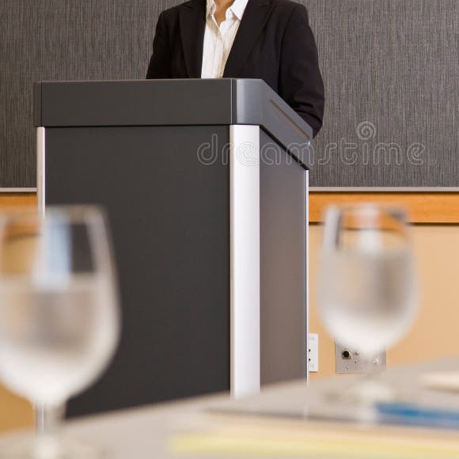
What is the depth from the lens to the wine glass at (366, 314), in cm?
219.9
